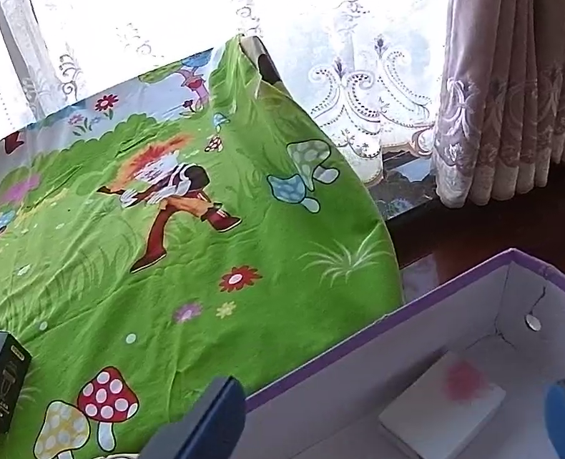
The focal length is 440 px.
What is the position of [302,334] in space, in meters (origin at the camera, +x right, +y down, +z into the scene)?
(0.013, 0.075, 0.310)

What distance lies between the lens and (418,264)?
1.10 m

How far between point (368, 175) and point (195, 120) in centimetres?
61.0

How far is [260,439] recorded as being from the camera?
0.30 meters

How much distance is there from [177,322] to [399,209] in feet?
2.92

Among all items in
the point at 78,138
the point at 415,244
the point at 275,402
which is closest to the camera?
the point at 275,402

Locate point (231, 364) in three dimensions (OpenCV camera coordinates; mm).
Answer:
(-40, 95, 307)

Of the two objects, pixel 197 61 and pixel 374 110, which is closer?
pixel 197 61

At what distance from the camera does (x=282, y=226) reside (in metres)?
0.39

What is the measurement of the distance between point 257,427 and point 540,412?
0.24 m

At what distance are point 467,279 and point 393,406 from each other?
11.6 centimetres

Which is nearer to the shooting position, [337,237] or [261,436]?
[261,436]

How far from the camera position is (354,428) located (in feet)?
1.13

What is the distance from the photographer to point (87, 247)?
1.527 ft

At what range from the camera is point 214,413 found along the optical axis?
9.8cm

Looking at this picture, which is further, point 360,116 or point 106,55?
point 360,116

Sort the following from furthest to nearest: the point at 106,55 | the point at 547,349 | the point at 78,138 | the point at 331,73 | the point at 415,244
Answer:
the point at 415,244 > the point at 331,73 > the point at 106,55 > the point at 78,138 > the point at 547,349

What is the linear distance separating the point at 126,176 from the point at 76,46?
13.51 inches

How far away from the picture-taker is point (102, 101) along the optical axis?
28.05 inches

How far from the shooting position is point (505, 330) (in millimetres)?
363

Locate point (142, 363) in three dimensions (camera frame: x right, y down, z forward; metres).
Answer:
(-0.116, 0.102, 0.329)

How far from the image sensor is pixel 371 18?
0.85 meters

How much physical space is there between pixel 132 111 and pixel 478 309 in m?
0.60
